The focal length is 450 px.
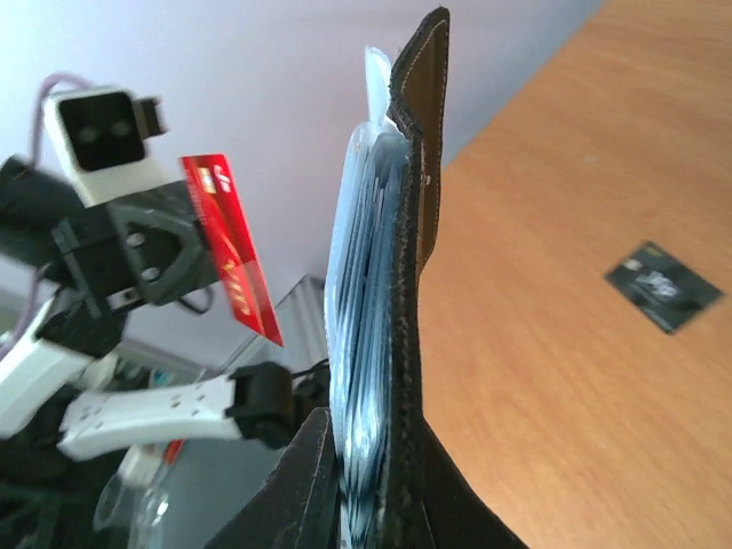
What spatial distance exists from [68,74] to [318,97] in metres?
0.318

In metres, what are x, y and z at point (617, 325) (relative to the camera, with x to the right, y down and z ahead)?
(0.232, 0.049, 0.408)

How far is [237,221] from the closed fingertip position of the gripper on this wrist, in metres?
0.122

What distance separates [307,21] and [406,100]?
0.582 metres

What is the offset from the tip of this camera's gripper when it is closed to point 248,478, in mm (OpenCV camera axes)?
(-175, 284, 590)

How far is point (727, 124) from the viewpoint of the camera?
1.375 ft

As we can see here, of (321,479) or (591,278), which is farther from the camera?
(591,278)

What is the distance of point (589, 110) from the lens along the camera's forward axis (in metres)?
0.546

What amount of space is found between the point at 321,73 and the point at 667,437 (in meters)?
0.589

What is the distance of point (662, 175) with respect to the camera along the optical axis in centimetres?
44.2

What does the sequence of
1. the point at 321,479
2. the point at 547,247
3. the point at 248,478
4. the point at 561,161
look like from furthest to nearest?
the point at 248,478 → the point at 561,161 → the point at 547,247 → the point at 321,479

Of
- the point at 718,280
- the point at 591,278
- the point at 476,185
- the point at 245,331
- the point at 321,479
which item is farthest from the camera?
the point at 245,331

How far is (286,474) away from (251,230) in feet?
2.386

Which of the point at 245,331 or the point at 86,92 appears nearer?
the point at 86,92

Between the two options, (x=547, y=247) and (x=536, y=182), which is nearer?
(x=547, y=247)

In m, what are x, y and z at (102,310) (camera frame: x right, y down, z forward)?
(-0.154, 0.023, 0.264)

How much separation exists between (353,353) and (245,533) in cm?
3.0

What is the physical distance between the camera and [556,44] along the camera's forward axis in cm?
70.8

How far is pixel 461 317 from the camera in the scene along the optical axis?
54.2cm

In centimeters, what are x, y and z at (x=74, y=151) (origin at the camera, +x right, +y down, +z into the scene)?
(-16.0, -6.6, 24.7)

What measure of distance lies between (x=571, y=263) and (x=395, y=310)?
17.87 inches

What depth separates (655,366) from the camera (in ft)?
1.214

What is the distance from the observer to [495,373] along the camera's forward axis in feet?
1.553

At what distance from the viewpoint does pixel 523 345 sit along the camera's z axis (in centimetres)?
46.6

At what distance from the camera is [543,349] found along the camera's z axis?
44.8 cm

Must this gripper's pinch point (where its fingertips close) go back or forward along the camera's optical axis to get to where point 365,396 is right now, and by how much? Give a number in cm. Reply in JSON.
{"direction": "back", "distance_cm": 2.6}

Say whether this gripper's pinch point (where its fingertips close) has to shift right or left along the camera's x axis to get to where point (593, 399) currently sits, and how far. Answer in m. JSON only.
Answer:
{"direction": "right", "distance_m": 0.202}
